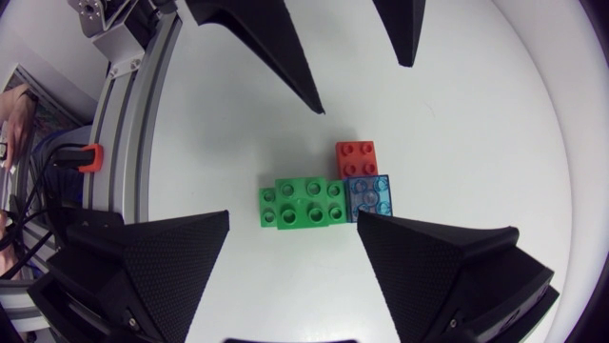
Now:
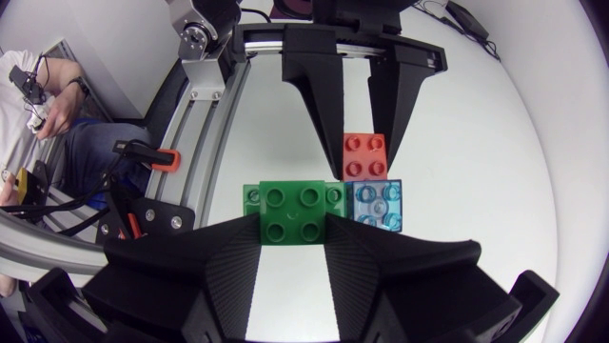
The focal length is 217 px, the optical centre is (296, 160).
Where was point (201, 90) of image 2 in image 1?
[121, 64]
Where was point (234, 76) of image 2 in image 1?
[156, 36]
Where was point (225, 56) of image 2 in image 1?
[138, 17]
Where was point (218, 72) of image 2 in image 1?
[131, 38]
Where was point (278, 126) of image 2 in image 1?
[214, 81]
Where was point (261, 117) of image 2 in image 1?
[193, 76]
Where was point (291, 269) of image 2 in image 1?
[254, 270]
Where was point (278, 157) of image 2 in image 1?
[216, 121]
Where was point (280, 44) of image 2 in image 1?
out of view
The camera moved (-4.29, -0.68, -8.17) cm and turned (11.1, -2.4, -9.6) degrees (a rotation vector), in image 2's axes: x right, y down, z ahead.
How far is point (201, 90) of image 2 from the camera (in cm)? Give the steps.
Same point in image 1: (121, 64)
Lens distortion: too large to triangulate
Depth by eye ≈ 29.3 cm
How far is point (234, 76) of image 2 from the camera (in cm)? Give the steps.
Same point in image 1: (156, 36)
Lens distortion: too large to triangulate
Depth by eye ≈ 31.1 cm
